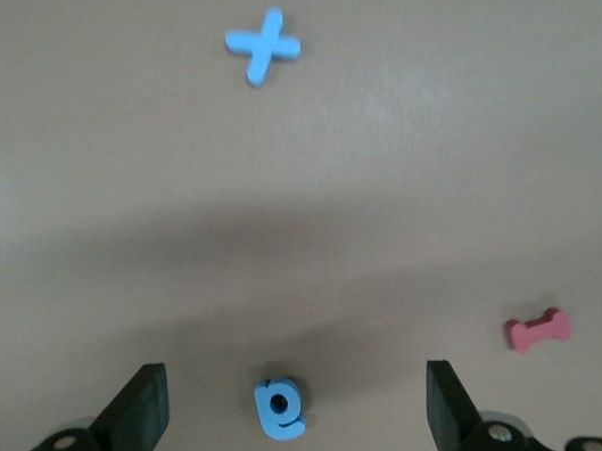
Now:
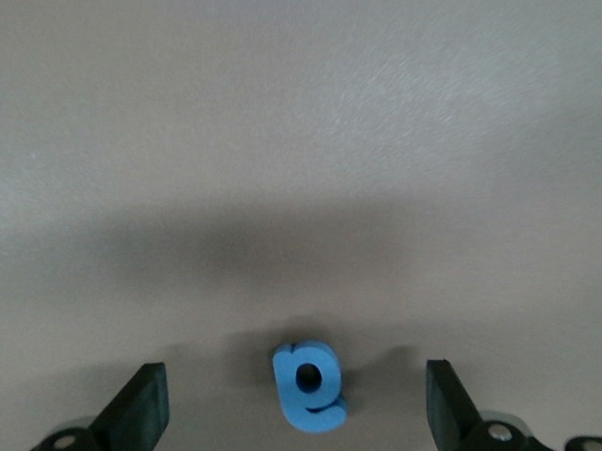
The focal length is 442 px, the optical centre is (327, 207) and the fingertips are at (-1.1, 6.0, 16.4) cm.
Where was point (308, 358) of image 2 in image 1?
[278, 390]
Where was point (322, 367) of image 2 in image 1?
[287, 396]
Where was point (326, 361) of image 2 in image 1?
[290, 392]
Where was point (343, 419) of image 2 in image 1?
[303, 430]
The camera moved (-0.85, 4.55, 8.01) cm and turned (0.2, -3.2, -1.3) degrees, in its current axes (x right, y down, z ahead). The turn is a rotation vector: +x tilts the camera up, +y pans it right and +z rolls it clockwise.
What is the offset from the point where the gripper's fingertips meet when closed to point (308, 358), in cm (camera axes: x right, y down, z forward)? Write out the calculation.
Same point in image 1: (278, 390)
Lens distortion: small
Without the rotation = (278, 390) rotated by (-0.2, 3.2, 1.3) degrees = (299, 390)
Parallax in y = 390 - 358 = 32 px
Pixels from centre = 390 - 207 = 183 px
Depth = (focal length * move down - pixels from centre * move ahead) / parallax = (442 * 4.55 - 183 * 8.01) / 32 = (2011.1 - 1465.83) / 32 = 545.27 / 32 = 17.0 cm
Right of the camera = (x - centre x) * depth / focal length = (308 - 327) * 17.0 / 442 = -0.7 cm
Down from the camera = (y - centre y) * depth / focal length = (358 - 207) * 17.0 / 442 = 5.8 cm
From the fingertips = (right, down, depth) - fingertips = (-0.7, 5.8, 17.0) - (-1.1, 6.0, 16.4) = (0.4, -0.2, 0.6) cm
Between the fingers? maybe
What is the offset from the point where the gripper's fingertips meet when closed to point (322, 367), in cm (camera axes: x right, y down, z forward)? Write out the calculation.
Same point in image 1: (287, 396)
Lens distortion: small
Without the rotation = (287, 396) rotated by (-0.2, 3.2, 1.3) degrees = (307, 396)
Parallax in y = 396 - 367 = 29 px
Pixels from centre = 396 - 207 = 189 px
Depth = (focal length * move down - pixels from centre * move ahead) / parallax = (442 * 4.55 - 189 * 8.01) / 29 = (2011.1 - 1513.89) / 29 = 497.21 / 29 = 17.1 cm
Right of the camera = (x - centre x) * depth / focal length = (322 - 327) * 17.1 / 442 = -0.2 cm
Down from the camera = (y - centre y) * depth / focal length = (367 - 207) * 17.1 / 442 = 6.2 cm
From the fingertips = (right, down, depth) - fingertips = (-0.2, 6.2, 17.1) - (-1.1, 6.0, 16.4) = (0.9, 0.2, 0.7) cm
Between the fingers? maybe
